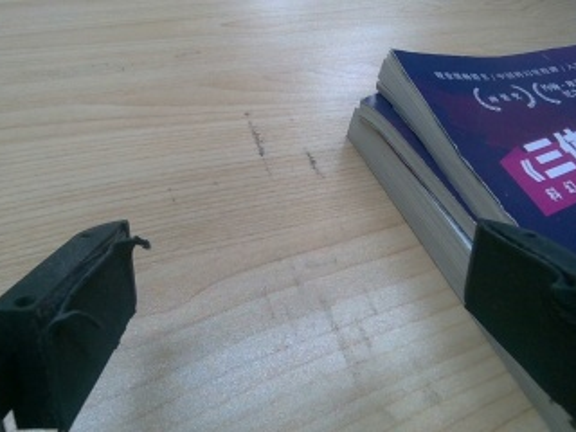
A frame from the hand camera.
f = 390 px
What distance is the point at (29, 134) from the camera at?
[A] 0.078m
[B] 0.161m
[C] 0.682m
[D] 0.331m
B
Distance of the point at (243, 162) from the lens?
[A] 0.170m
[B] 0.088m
A
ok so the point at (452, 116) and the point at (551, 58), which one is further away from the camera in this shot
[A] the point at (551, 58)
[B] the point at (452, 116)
A
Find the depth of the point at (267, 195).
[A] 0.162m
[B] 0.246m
A
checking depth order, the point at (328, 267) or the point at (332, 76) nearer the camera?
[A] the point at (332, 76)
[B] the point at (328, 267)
B
